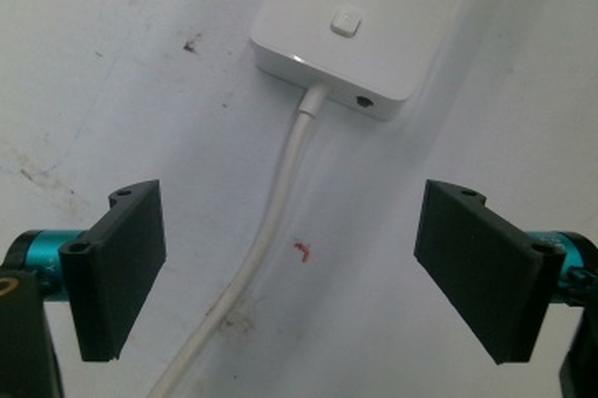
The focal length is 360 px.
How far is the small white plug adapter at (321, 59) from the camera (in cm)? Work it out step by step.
True span ~ 8.5 cm
Opposite edges: (256, 59), (431, 59)
Span in the image = 431 - 256 = 175 px
Depth = focal length * true span / span in the image = 360 * 8.5 / 175 = 17.5 cm
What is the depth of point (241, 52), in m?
0.208
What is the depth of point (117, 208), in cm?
9.0
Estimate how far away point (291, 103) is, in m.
0.202
